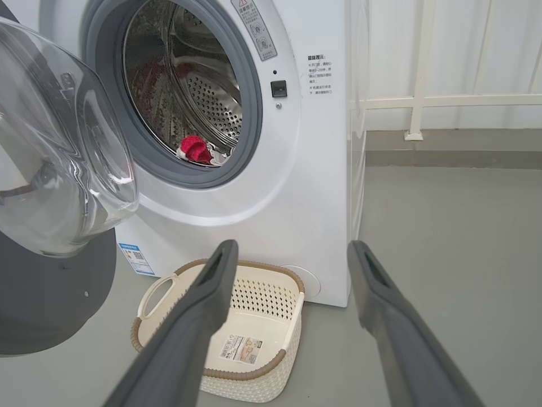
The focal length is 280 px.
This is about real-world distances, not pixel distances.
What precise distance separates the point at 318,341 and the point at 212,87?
2.391ft

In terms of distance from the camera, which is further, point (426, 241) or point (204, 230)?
point (426, 241)

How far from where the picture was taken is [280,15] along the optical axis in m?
0.354

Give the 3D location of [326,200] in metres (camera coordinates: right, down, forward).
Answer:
(0.093, -0.005, 0.467)

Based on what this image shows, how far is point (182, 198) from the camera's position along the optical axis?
0.604 metres

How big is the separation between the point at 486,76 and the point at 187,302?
4.732 ft

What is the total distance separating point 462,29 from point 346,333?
1200 millimetres

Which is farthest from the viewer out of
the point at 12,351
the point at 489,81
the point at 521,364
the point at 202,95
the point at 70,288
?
the point at 489,81

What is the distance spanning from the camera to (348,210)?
18.74 inches

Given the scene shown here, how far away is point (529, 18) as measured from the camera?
0.952 m

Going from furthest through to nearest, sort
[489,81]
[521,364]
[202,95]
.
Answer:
[489,81], [202,95], [521,364]

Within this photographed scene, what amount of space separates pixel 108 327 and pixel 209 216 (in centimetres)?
41.5

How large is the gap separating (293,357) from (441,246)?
1.723ft

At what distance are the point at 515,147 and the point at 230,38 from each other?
1172mm

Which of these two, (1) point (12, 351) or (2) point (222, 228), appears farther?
(2) point (222, 228)

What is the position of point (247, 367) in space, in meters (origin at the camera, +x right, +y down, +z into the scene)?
(-0.048, 0.330, 0.538)

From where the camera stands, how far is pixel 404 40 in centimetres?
114.4

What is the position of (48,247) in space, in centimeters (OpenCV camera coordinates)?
(-24.6, 4.9, 31.1)

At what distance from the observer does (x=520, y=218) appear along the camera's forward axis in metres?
0.786

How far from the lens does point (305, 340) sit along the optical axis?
1.885 feet

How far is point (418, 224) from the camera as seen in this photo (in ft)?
2.768

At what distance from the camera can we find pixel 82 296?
1.109 ft

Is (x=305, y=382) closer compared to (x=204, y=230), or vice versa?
(x=305, y=382)
